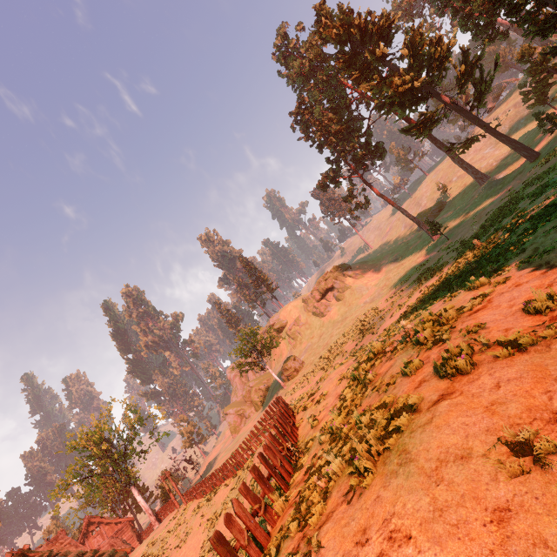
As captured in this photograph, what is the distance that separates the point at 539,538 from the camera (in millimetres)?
2777

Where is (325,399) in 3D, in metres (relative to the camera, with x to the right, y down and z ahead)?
(2.09, 5.36, 12.29)

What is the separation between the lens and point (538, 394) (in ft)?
13.8

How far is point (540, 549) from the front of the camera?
270 centimetres

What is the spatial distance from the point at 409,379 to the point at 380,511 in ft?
10.3

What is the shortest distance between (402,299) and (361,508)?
2614 centimetres

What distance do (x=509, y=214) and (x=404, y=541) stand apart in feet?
75.8

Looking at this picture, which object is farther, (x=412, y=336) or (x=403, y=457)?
(x=412, y=336)

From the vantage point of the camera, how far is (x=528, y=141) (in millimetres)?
37250

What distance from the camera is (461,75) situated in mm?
28844

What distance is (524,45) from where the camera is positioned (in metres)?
33.3

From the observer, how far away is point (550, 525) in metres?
2.82

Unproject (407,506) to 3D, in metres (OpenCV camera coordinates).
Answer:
(1.72, 3.03, 3.71)

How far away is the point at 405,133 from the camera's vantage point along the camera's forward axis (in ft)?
111

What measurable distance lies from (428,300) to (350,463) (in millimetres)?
15889

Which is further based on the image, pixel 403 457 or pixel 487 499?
pixel 403 457

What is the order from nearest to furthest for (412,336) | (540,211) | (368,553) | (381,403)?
1. (368,553)
2. (381,403)
3. (412,336)
4. (540,211)

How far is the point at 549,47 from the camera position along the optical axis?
24.6 metres

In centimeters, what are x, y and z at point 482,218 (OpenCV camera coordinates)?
(2105, -624, 2872)

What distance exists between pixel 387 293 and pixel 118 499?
5961cm

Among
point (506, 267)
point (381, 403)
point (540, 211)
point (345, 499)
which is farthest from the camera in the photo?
point (540, 211)

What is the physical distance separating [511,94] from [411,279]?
186 ft

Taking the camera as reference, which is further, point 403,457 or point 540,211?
point 540,211
